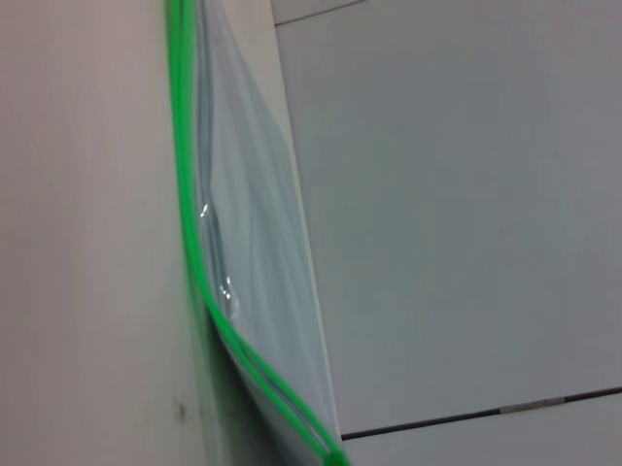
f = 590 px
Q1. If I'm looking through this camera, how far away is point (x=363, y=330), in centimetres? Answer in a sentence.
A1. The camera sees point (x=363, y=330) at a depth of 45.4 centimetres.

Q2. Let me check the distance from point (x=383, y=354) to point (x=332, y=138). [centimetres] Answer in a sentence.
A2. As the crow flies, point (x=383, y=354) to point (x=332, y=138) is 18.9 centimetres.

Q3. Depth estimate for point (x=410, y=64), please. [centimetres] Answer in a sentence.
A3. The depth of point (x=410, y=64) is 51.3 centimetres.

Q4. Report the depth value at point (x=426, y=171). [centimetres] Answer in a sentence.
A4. The distance between the camera and point (x=426, y=171) comes out to 47.8 centimetres.

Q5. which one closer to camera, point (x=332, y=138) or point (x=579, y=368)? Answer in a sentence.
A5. Looking at point (x=332, y=138) and point (x=579, y=368), what sits nearer the lens is point (x=579, y=368).

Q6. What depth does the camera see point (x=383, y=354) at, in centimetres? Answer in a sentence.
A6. Seen from the camera, point (x=383, y=354) lies at a depth of 44.7 centimetres.

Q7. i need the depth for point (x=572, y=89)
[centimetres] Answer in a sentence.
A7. From the lens, point (x=572, y=89) is about 47.2 centimetres away.

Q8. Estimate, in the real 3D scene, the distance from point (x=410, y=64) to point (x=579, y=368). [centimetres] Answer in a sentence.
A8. The actual distance between point (x=410, y=64) and point (x=579, y=368) is close to 28.0 centimetres.

